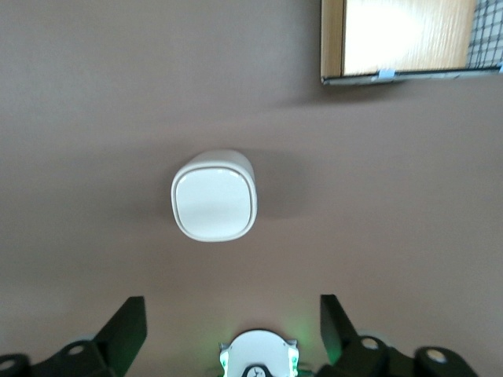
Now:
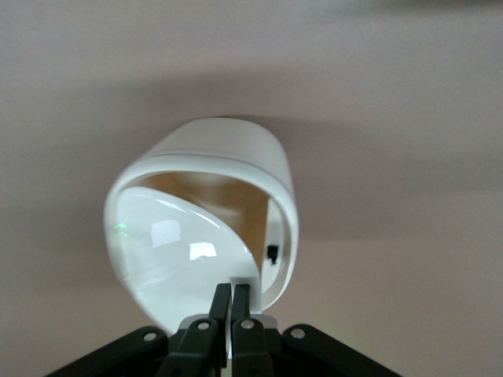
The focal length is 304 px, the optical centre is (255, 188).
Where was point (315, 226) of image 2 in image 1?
[273, 210]
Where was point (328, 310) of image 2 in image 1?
[285, 268]
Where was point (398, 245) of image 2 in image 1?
[320, 220]
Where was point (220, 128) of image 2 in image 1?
[221, 154]
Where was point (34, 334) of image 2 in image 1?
[87, 303]
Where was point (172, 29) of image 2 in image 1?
[197, 109]
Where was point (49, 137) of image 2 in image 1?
[126, 163]
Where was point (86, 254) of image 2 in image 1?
[135, 236]
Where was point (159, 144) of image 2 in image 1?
[196, 160]
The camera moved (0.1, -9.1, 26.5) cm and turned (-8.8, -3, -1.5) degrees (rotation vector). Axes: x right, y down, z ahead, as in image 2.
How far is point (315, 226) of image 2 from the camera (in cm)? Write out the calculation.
In image 1: (273, 210)
Lens distortion: small
Without the rotation = (273, 210) rotated by (8.8, 3, 1.5) degrees = (289, 164)
Shift in y = 164 − 226 = -62 px
Pixels from centre = 164 − 188 = -24 px
Depth = (focal length × move down − pixels from centre × move ahead) / shift = (304 × (-9.1) − (-24) × 26.5) / (-62) = (-2766.4 − (-636)) / (-62) = -2130.4 / (-62) = 34.4 cm
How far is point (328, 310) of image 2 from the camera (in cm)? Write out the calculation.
In image 1: (285, 268)
Lens distortion: small
Without the rotation = (285, 268) rotated by (8.8, 3, 1.5) degrees = (299, 221)
Shift in y = 221 − 310 = -89 px
Pixels from centre = 221 − 188 = 33 px
Depth = (focal length × move down − pixels from centre × move ahead) / shift = (304 × (-9.1) − 33 × 26.5) / (-89) = (-2766.4 − 874.5) / (-89) = -3640.9 / (-89) = 40.9 cm
